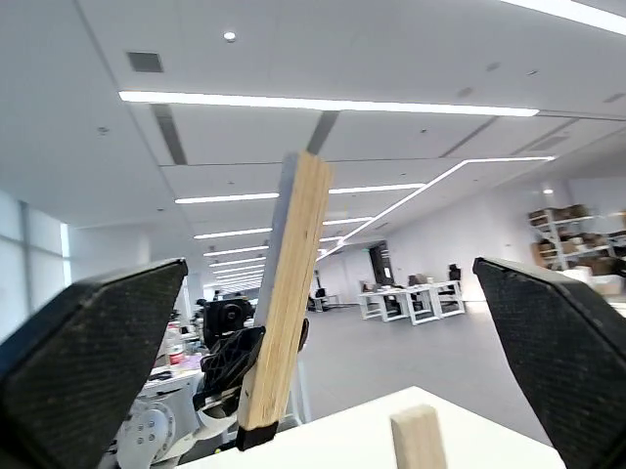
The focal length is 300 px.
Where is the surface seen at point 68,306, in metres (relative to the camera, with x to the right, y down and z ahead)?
(-0.048, 0.011, 0.055)

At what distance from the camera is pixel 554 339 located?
2.53 inches

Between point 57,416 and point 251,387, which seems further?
point 251,387

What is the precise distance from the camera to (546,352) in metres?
0.07

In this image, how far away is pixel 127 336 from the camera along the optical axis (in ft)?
0.23

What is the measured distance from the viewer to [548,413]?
0.07 metres

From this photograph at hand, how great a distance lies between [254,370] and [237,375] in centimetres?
1.9

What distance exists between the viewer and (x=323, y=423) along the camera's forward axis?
77.7 centimetres

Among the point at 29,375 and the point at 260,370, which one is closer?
the point at 29,375

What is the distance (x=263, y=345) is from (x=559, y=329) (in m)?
0.28

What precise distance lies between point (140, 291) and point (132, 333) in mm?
10

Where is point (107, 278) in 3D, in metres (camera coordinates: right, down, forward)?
(-0.047, 0.006, 0.063)

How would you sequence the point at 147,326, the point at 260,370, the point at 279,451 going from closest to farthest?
the point at 147,326 → the point at 260,370 → the point at 279,451

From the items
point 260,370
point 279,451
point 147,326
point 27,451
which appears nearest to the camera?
point 27,451

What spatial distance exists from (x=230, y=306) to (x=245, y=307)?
0.069ft

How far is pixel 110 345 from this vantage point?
0.07 meters

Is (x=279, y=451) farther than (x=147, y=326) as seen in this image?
Yes

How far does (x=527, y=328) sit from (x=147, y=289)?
97 millimetres

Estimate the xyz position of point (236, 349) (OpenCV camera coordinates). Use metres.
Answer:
(-0.094, 0.105, 0.311)

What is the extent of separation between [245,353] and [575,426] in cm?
28.6

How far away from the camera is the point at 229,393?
313 millimetres

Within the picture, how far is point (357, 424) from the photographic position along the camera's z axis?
0.74 metres

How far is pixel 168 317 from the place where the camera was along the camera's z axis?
0.09 meters
